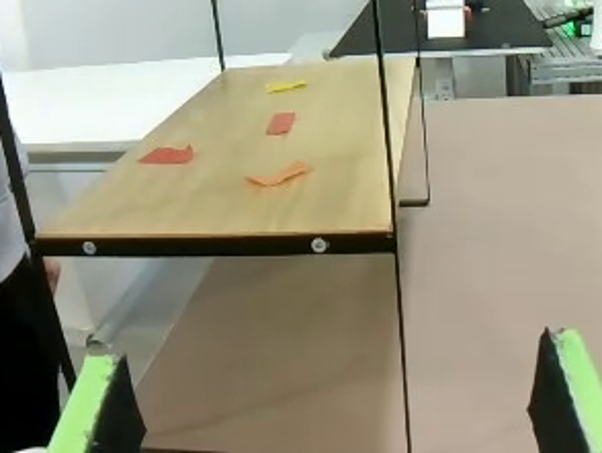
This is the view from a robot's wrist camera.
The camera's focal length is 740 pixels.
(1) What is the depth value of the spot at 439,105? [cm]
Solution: The z-distance from the camera to the spot at 439,105 is 109.2cm.
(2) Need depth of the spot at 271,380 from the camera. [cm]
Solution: From where the picture was taken, the spot at 271,380 is about 53.3cm away.
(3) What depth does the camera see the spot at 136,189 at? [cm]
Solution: From where the picture was taken, the spot at 136,189 is about 44.8cm away.
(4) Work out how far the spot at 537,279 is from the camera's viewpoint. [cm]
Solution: The image puts the spot at 537,279 at a depth of 61.1cm.
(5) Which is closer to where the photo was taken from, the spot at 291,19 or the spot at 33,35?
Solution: Of the spot at 33,35 and the spot at 291,19, the one nearer the lens is the spot at 33,35.
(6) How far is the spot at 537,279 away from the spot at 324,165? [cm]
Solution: The 3D distance between the spot at 537,279 and the spot at 324,165 comes to 25.7cm.
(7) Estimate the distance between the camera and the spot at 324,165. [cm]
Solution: The spot at 324,165 sits 45.5cm from the camera.
